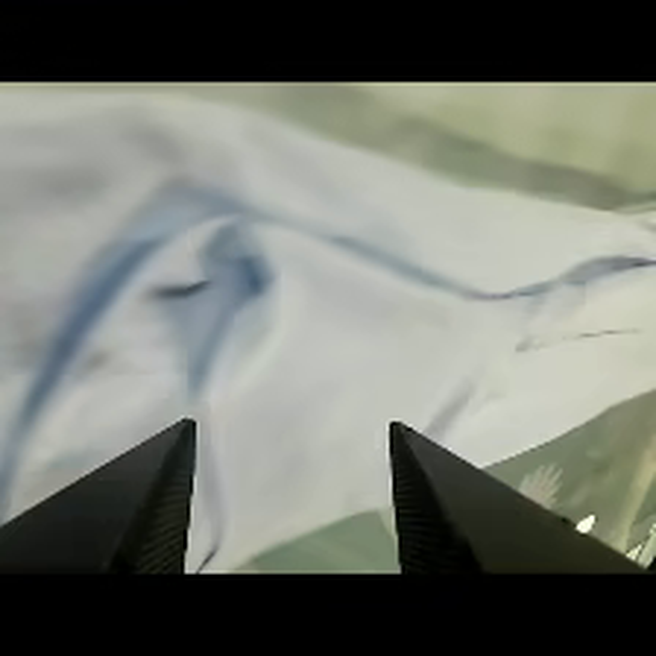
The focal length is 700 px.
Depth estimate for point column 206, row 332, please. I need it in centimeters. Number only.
22.9
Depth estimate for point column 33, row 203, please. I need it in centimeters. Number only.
17.2
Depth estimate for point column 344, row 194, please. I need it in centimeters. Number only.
24.5
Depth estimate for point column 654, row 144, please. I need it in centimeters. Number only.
40.0
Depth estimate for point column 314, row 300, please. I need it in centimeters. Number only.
25.9
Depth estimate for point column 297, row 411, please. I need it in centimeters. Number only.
28.1
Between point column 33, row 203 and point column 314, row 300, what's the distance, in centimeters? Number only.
11.3
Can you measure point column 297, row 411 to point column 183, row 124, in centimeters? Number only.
12.9
